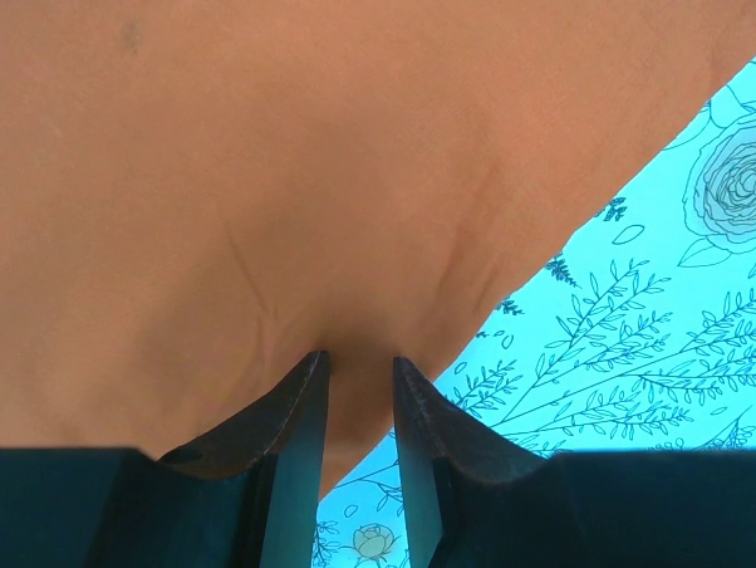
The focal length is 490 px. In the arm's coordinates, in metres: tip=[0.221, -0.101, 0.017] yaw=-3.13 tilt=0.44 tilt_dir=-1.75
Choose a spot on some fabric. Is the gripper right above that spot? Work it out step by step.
Fabric: pixel (226, 189)
Spot straight below the gripper: (358, 363)
Error right in the image ≈ -0.033 m
Error up in the image ≈ 0.053 m
Image right, in the arm's axes = (cos(yaw), sin(yaw)) = (cos(-3.13), sin(-3.13)) = (-1.000, -0.012)
Image up, in the arm's axes = (-sin(yaw), cos(yaw)) = (0.012, -1.000)
Move = error right × image right + error up × image up = -0.033 × (-1.000, -0.012) + 0.053 × (0.012, -1.000) = (0.034, -0.053) m
New position = tip + move = (0.221, -0.101) + (0.034, -0.053) = (0.255, -0.154) m
Length of the move = √(0.034² + (-0.053)²) = 0.063 m
Lined up (within 0.02 m)? 0.063 ≥ 0.02, so no
